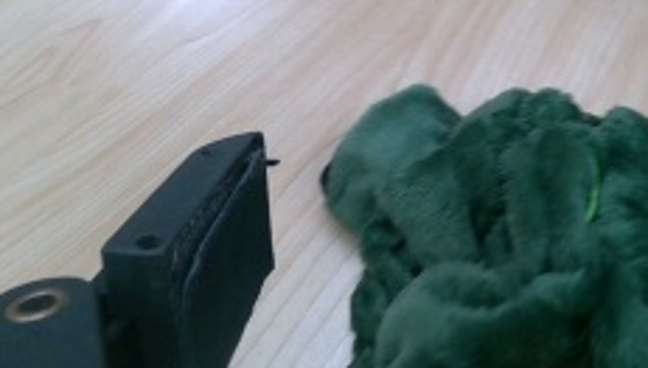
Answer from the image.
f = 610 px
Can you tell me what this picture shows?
A black gripper finger is on the left, next to a crumpled, fuzzy dark green item lying on a pale wood-grain surface.
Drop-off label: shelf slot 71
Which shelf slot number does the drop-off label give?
Slot 71
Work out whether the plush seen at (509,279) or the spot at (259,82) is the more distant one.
spot at (259,82)
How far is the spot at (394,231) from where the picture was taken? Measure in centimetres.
21.8
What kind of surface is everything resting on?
A light wood-grain surface
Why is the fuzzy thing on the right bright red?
It isn't red; the fuzzy thing on the right is dark green.
